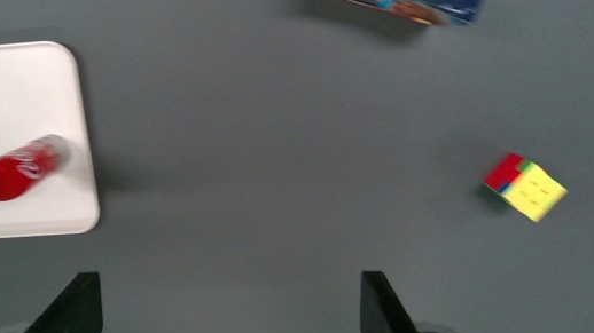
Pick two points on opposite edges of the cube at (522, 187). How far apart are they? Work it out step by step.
True span ≈ 5.9 cm
Opposite edges: (509, 204), (540, 167)
Span in pixels = sqrt((540 - 509)^2 + (204 - 167)^2) = 48 px
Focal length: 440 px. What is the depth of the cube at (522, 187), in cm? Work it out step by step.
Depth = focal length * true span / span in pixels = 440 * 5.9 / 48 = 54.1 cm
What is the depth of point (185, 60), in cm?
57.7
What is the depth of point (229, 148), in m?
0.601
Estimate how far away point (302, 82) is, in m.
0.581
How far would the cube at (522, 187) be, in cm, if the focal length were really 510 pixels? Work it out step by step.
Depth = focal length * true span / span in pixels = 510 * 5.9 / 48 = 62.7 cm
